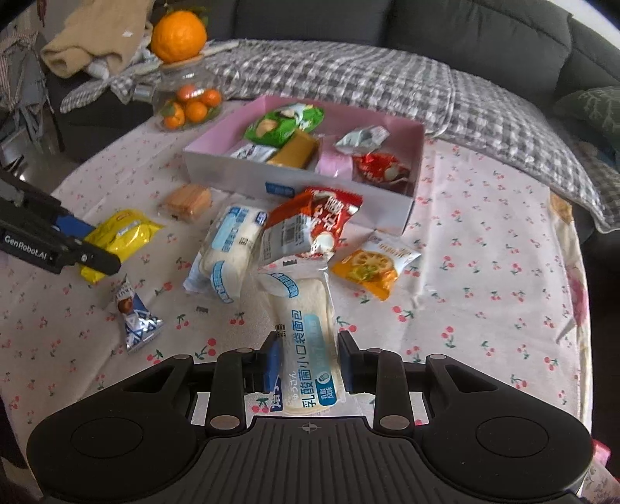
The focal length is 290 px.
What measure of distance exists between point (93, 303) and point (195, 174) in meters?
0.181

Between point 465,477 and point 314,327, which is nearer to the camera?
point 465,477

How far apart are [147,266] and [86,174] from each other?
301mm

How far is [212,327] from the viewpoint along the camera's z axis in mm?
202

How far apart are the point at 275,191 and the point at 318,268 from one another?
0.534 ft

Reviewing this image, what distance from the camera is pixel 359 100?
1.312ft

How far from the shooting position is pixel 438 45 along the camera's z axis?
592mm

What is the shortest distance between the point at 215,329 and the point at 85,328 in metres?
0.128

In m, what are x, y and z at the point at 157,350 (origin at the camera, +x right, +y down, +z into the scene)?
(-0.113, 0.061, 0.187)

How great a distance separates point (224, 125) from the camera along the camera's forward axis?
0.335m

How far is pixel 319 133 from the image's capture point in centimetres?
40.0

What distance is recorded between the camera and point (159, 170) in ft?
1.148

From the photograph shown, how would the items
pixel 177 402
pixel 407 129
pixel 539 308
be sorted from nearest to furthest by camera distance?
pixel 177 402
pixel 539 308
pixel 407 129

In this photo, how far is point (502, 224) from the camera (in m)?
0.287

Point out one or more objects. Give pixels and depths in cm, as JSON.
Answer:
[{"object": "orange lotus-chip packet", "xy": [372, 263], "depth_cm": 22.5}, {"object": "small blue candy wrapper", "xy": [135, 314], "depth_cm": 19.0}, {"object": "pink-lined box", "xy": [302, 182], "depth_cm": 25.8}, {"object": "red-orange packet", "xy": [310, 229], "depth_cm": 22.6}, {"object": "white-and-blue bread packet", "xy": [303, 341], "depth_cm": 12.4}, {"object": "yellow packet", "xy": [119, 236], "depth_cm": 20.5}]

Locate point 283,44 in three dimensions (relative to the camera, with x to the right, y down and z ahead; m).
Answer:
(-0.088, -0.710, 0.716)

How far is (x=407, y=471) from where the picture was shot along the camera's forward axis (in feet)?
0.136

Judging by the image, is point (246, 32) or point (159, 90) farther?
point (246, 32)
